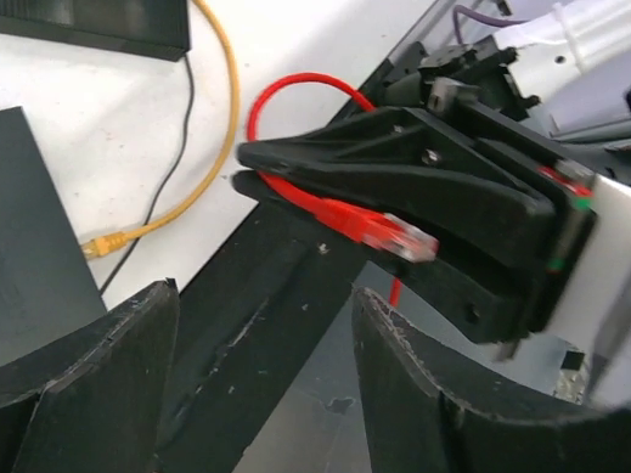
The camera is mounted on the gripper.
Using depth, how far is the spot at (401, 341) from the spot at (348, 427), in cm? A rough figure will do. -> 44 cm
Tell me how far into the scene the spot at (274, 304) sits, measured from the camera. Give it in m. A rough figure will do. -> It's roughly 0.46 m from the lens.
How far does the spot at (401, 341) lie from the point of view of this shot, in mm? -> Somewhere near 100 mm.
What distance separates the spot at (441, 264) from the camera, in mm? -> I'd estimate 191 mm.
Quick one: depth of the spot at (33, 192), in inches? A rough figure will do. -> Around 13 in.
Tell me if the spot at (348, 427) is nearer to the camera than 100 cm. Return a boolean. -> true
